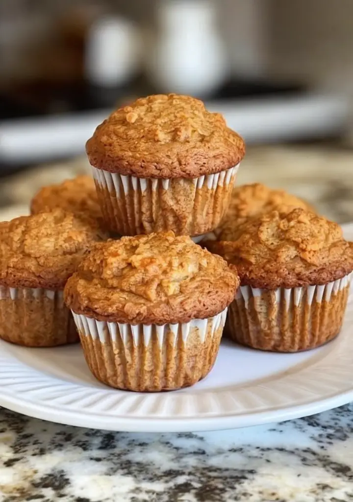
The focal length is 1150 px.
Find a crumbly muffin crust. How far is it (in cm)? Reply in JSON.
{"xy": [150, 281], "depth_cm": 49.4}
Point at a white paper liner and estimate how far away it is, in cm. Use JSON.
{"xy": [145, 330], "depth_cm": 49.6}
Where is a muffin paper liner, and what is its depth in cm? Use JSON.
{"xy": [150, 352], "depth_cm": 50.3}
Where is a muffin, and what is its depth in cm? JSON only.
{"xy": [150, 310], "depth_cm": 48.6}
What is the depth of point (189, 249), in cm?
51.2
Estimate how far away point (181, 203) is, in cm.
54.2
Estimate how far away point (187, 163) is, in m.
0.526
